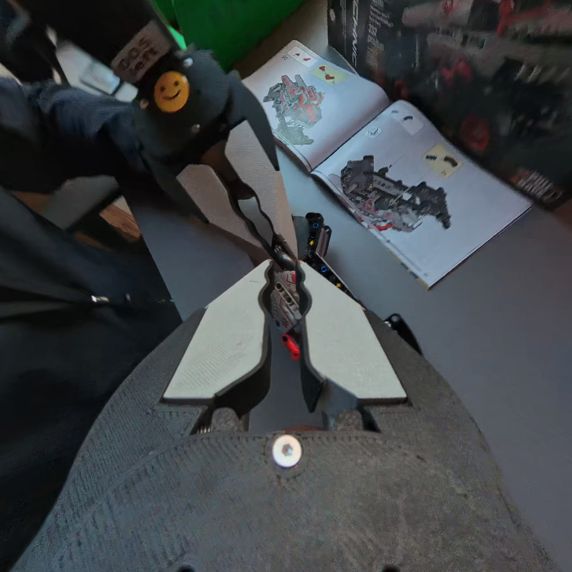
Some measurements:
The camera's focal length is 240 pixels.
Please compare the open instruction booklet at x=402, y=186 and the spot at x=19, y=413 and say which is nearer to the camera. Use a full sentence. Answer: In the comparison between the open instruction booklet at x=402, y=186 and the spot at x=19, y=413, the closer to the camera is the spot at x=19, y=413.
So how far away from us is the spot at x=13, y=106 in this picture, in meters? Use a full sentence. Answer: The distance between the lens and the spot at x=13, y=106 is 0.278 meters.
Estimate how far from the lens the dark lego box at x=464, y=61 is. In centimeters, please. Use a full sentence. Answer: The depth of the dark lego box at x=464, y=61 is 20.4 centimeters.
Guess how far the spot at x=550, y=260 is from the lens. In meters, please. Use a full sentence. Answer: Seen from the camera, the spot at x=550, y=260 lies at a depth of 0.220 meters.
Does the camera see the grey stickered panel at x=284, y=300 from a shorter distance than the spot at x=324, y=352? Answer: Nope
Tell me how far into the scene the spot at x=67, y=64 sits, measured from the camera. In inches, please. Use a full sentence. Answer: In camera coordinates, the spot at x=67, y=64 has a depth of 19.2 inches.
